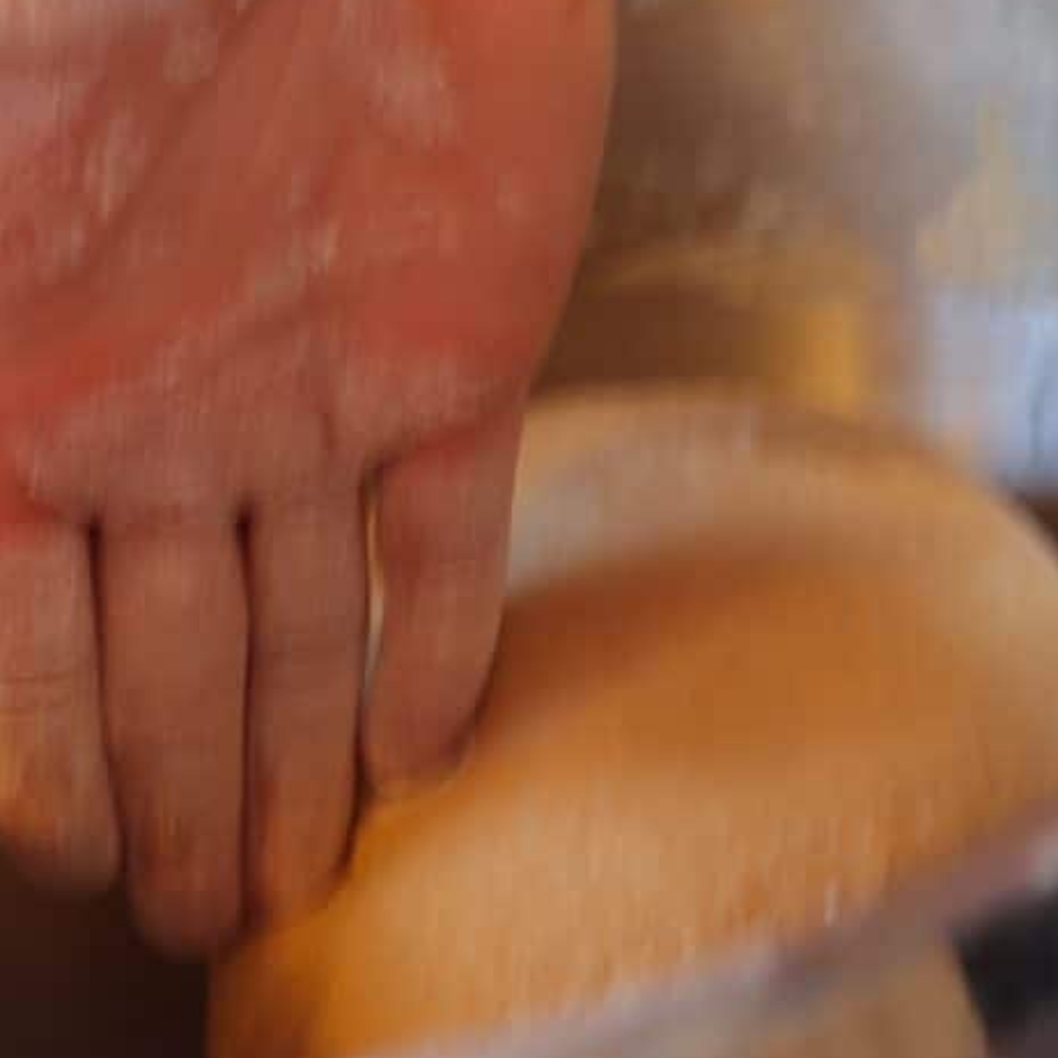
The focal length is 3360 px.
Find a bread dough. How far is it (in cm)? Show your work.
Location: (696, 728)
Edges: (209, 1052), (1020, 515)
Size in the image = √((1020 - 209)² + (1052 - 515)²) = 973 px
Physical size ≈ 18.0 cm
Depth = focal length × physical size / size in the image = 3360 × 18.0 / 973 = 62.2 cm
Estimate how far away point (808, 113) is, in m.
0.75
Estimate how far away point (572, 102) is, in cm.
63.0
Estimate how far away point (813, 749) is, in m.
0.60
